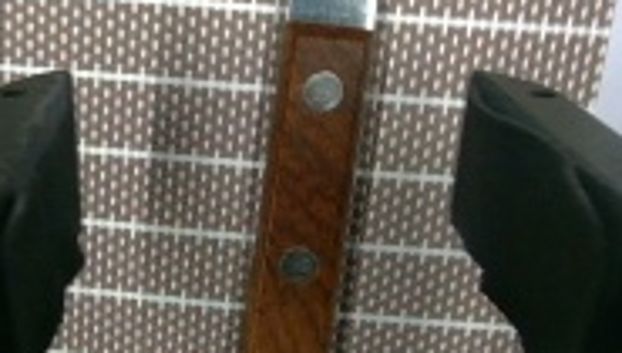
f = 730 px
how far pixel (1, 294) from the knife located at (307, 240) 5.9 cm
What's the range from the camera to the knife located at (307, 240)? 12.2 cm
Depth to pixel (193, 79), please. 12.0 cm
